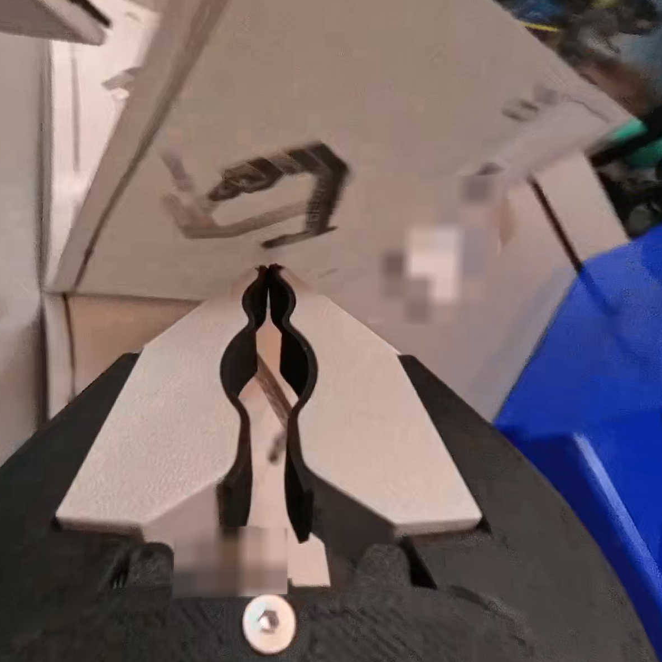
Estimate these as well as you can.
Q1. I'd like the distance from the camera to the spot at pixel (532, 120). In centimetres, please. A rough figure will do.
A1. Approximately 13 centimetres.

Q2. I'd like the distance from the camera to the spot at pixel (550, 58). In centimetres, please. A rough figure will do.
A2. Approximately 12 centimetres.

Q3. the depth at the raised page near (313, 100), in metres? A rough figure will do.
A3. Approximately 0.10 metres.

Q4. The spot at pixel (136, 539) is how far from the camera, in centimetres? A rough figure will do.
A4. Approximately 6 centimetres.

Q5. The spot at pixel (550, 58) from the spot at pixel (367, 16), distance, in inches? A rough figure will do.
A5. Approximately 2 inches.

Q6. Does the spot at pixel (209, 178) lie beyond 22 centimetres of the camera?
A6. No.

